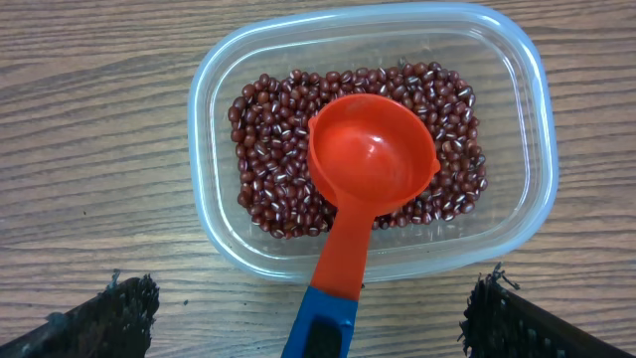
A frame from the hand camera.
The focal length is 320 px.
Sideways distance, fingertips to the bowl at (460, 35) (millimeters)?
Right 68 mm.
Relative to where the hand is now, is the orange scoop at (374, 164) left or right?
Right.
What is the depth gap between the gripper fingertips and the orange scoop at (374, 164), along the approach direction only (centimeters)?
About 9 cm.
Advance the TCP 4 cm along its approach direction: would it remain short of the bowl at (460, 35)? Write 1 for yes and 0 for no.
1
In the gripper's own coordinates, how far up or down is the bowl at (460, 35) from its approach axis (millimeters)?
Up 69 mm.
